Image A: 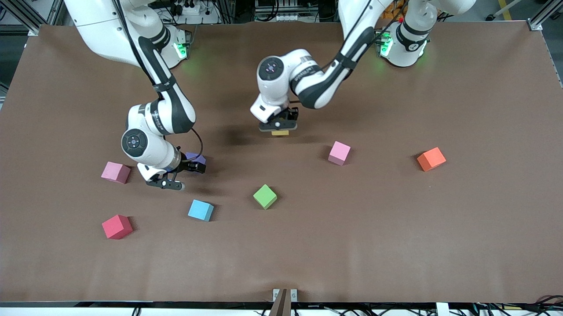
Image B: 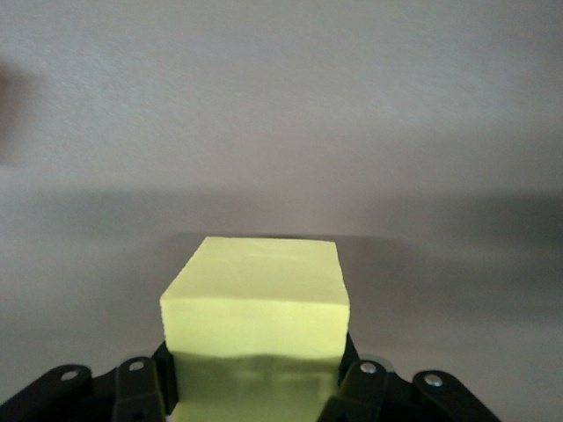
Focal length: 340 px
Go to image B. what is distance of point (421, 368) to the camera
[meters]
0.233 m.
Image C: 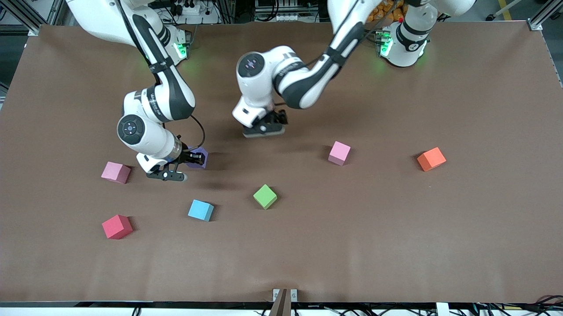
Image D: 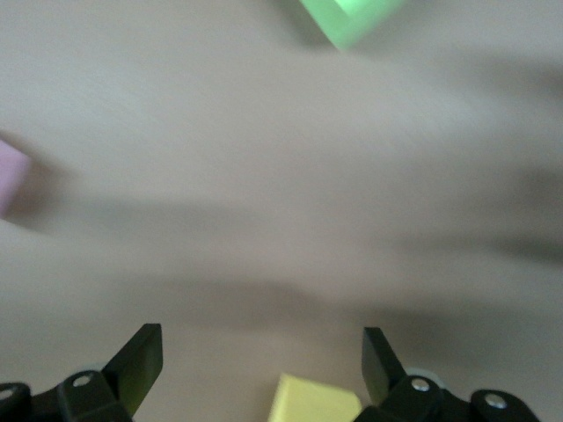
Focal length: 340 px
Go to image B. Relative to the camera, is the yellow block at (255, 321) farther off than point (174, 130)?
Nope.
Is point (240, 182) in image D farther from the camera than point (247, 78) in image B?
Yep.
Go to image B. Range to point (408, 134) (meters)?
0.202 m.
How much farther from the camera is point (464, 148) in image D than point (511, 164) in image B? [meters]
0.054 m.
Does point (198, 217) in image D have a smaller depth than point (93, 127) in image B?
Nope.
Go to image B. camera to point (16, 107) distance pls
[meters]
0.209 m.
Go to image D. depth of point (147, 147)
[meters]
0.270 m.
